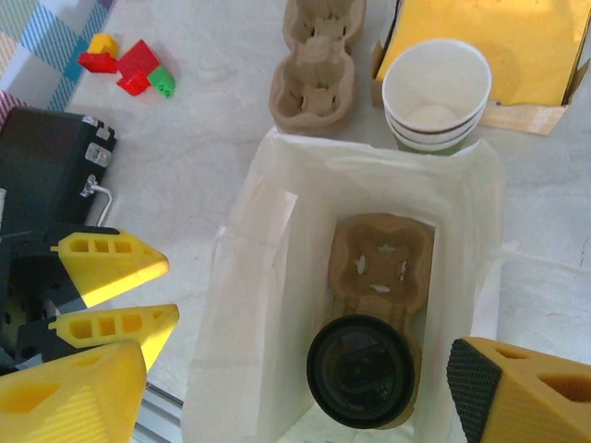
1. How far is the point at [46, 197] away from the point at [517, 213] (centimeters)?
My estimate is 62.4 cm.
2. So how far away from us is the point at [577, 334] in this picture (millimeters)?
Around 353 mm.
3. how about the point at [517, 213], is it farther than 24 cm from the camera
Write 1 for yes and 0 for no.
1
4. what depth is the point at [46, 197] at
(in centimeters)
53.0 cm from the camera.
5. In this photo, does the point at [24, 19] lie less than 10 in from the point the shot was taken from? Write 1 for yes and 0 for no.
0
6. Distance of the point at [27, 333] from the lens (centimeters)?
16.9 cm or so.
